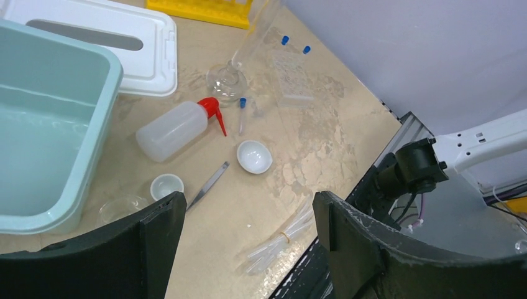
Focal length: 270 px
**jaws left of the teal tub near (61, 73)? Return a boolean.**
false

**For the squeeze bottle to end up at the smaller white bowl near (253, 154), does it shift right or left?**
right

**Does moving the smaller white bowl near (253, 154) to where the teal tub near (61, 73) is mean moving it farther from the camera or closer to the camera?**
closer

